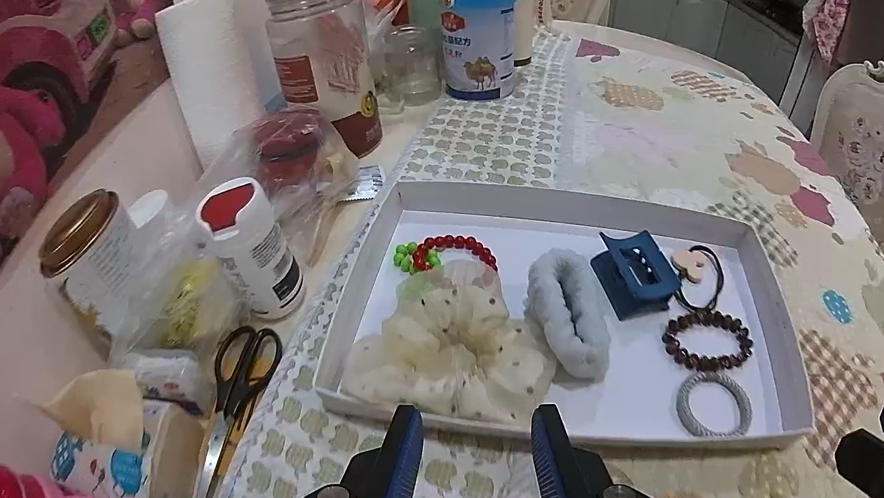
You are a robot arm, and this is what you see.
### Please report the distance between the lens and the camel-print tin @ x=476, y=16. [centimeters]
I'd estimate 42.5 cm.

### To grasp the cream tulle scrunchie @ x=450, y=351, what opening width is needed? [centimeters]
About 10.7 cm across.

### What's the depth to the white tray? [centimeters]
The depth is 36.8 cm.

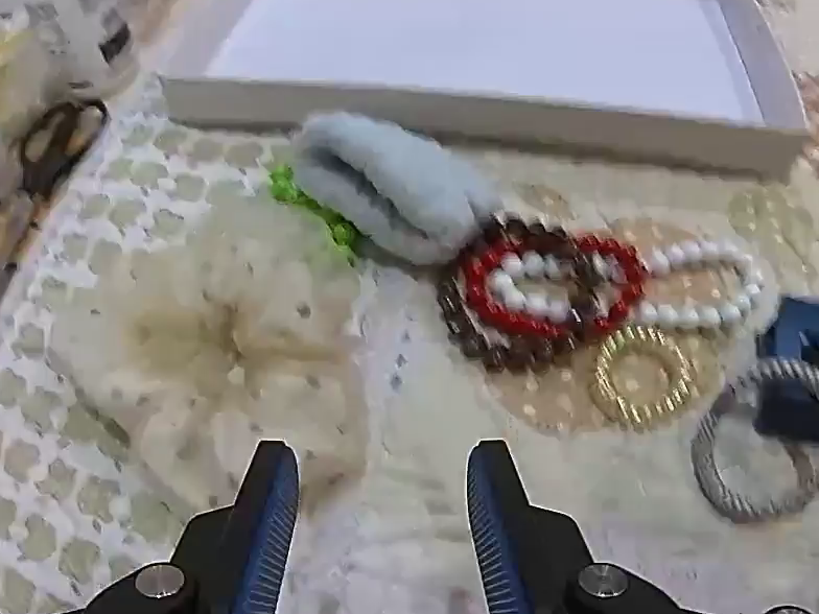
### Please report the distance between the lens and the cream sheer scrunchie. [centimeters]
I'd estimate 22.7 cm.

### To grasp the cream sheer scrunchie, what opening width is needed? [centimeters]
About 9.9 cm across.

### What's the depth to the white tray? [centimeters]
The depth is 36.2 cm.

